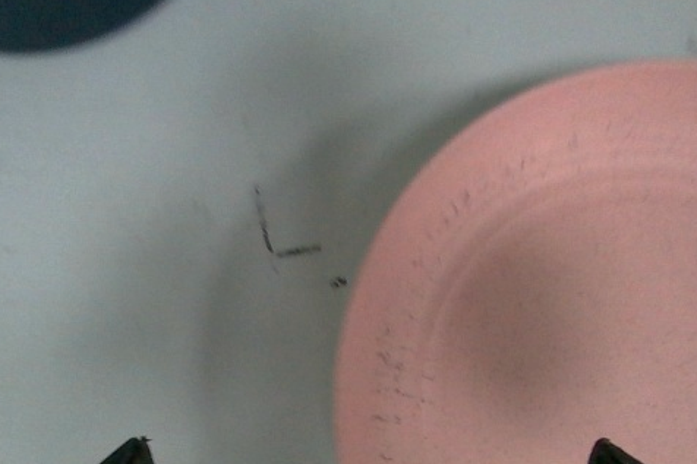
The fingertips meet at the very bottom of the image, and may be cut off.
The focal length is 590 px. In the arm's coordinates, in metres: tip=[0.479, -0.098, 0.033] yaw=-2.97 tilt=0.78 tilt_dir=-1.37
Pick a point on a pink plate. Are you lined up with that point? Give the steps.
Pink plate: pixel (563, 290)
Going straight down, the gripper lands at: (334, 454)
Gap right in the picture ≈ 0.081 m
Gap up in the picture ≈ 0.059 m
Picture right, in the arm's axes = (cos(yaw), sin(yaw)) = (cos(-2.97), sin(-2.97)) = (-0.985, -0.171)
Picture up, in the arm's axes = (-sin(yaw), cos(yaw)) = (0.171, -0.985)
Move = gap right × picture right + gap up × picture up = 0.081 × (-0.985, -0.171) + 0.059 × (0.171, -0.985) = (-0.070, -0.072) m
Goal = tip + move = (0.479, -0.098) + (-0.070, -0.072) = (0.409, -0.170) m
Distance to move = √((-0.070)² + (-0.072)²) = 0.100 m
Lined up (within 0.02 m)? 0.100 ≥ 0.02, so no
